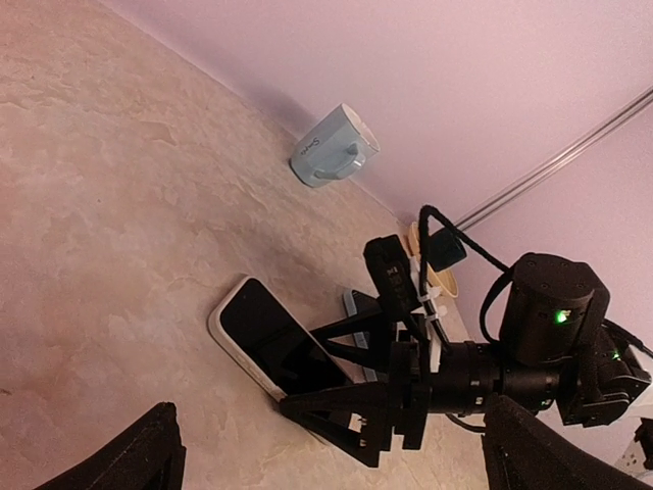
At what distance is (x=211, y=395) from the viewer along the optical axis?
0.21 meters

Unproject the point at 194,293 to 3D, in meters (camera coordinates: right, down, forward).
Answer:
(-0.097, 0.035, 0.249)

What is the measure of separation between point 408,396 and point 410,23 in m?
0.53

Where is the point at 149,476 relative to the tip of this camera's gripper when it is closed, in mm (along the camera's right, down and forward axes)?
(-49, 10, -20)

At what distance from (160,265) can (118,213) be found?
49 millimetres

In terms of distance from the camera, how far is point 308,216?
465 millimetres

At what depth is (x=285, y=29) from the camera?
46.1cm

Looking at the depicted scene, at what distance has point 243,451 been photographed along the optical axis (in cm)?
20.3

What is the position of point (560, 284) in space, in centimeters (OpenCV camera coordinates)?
(14.8, 2.5, 19.6)

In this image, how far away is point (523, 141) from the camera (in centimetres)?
77.3

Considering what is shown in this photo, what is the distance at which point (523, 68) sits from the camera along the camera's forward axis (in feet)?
1.95

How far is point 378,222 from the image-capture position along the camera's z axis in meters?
0.69

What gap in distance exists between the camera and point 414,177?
794 mm

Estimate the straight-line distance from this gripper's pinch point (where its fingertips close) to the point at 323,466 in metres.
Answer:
0.20

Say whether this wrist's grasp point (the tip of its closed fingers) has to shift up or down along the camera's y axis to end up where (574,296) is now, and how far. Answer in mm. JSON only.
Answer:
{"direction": "up", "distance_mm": 19}

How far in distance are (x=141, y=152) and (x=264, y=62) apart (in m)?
0.31

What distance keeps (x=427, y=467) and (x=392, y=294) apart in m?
0.27

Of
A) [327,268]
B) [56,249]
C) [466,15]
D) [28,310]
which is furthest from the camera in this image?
[466,15]

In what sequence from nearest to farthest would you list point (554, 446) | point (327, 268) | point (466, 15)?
point (554, 446) < point (327, 268) < point (466, 15)

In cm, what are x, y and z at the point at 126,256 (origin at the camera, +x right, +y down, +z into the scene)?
(-13.4, 0.7, 21.4)

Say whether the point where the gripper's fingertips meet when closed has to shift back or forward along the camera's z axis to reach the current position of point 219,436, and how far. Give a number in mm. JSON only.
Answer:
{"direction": "forward", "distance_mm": 103}

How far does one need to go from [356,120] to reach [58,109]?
39.1 centimetres

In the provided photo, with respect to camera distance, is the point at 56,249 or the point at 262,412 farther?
the point at 262,412

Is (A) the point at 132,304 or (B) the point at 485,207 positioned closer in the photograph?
(A) the point at 132,304

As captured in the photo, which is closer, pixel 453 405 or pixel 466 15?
pixel 453 405

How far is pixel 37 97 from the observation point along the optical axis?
200 mm

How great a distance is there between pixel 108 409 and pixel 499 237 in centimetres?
97.0
